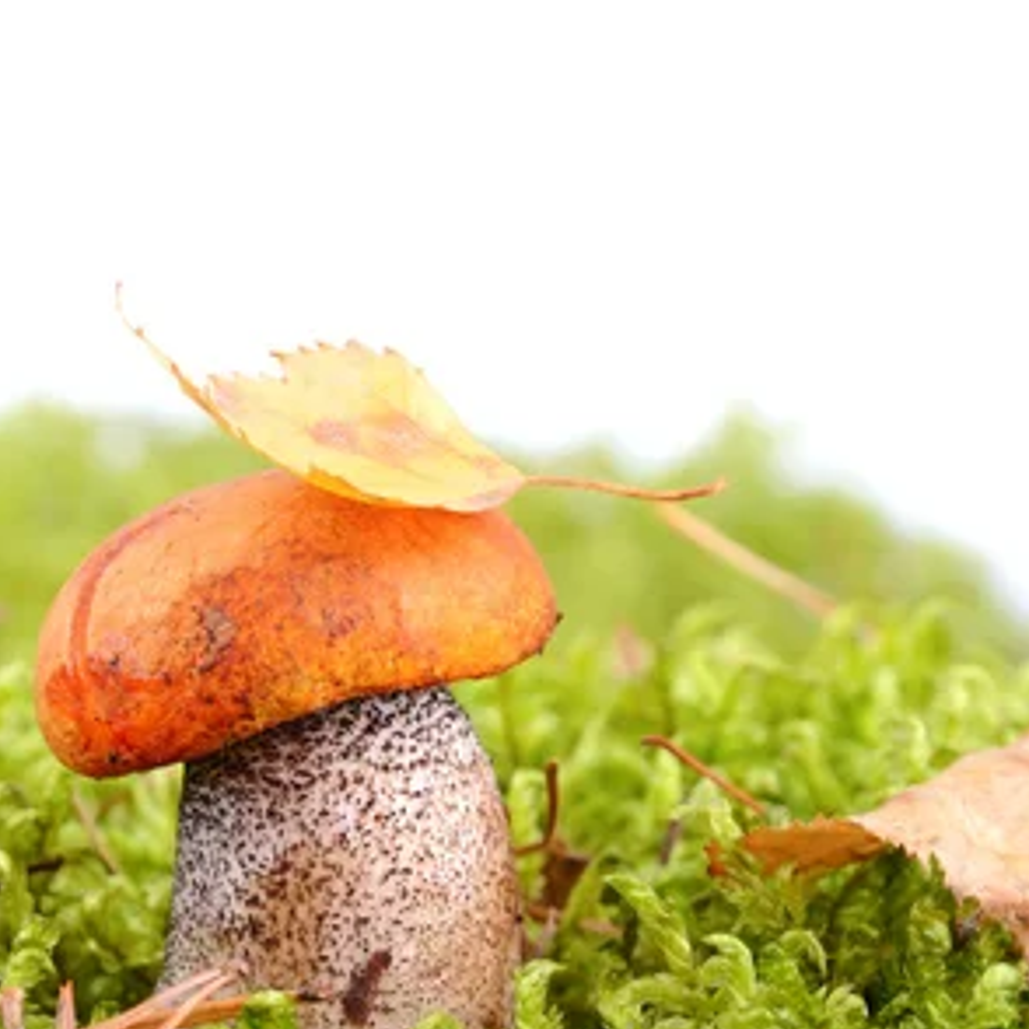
how far away is the mushroom at <309, 740> from the camera in this shot
=> Approximately 288 mm.
Please tell me the depth of the brown leaf fragment at <999, 841> as seen from the camera.
=> About 300 mm from the camera.
How long is the fallen leaf on moss at <365, 432>, measured along its longest visible side?
=> Around 57 mm, longest side.
How far does the orange mushroom cap extend at its longest?
=> Estimated 48 mm.
